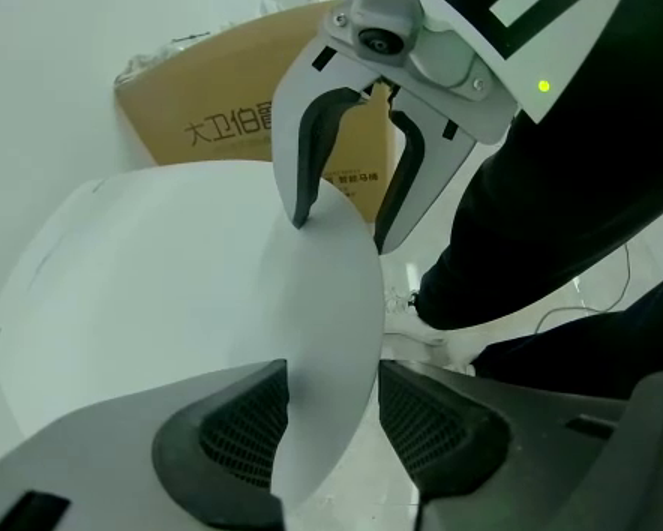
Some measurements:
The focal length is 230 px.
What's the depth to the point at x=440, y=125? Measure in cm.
9.6 centimeters.
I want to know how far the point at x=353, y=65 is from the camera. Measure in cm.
8.7 centimeters.
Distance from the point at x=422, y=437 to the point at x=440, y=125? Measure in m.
0.135 meters.
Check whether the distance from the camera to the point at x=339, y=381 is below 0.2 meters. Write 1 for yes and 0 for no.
1
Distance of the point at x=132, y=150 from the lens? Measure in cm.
55.0 centimeters.
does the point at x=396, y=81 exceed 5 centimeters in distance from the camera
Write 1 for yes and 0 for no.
1
